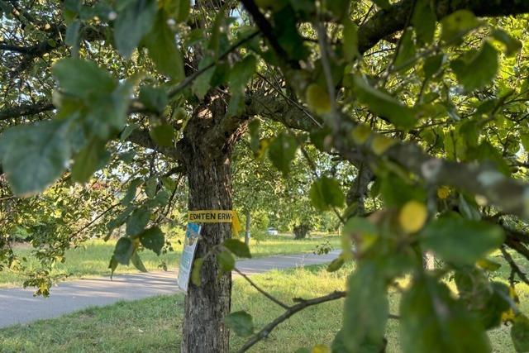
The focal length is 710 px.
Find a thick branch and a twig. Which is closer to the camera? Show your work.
Thick branch: at (151, 145), depth ≈ 371.9 cm
Twig: at (327, 69), depth ≈ 82.9 cm
Comparison: 82.9 < 371.9
Closer to the camera: twig
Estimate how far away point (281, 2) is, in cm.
96.1
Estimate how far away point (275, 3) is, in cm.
95.9
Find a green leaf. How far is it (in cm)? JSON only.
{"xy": [461, 239], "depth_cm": 72.2}
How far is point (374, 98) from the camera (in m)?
0.87
